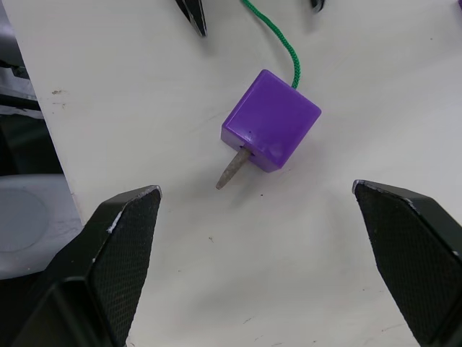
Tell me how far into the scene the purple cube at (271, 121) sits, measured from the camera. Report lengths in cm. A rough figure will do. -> 11 cm
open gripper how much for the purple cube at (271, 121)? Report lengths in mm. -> 29 mm
